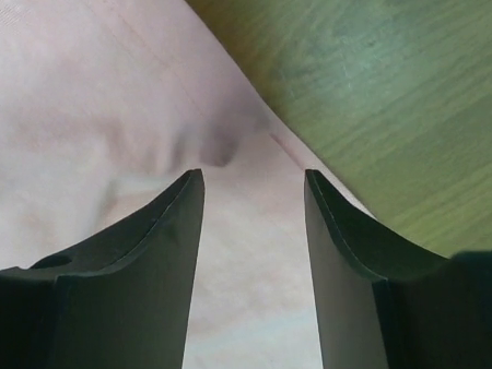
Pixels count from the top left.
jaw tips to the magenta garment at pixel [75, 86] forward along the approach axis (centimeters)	3
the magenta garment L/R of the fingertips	left
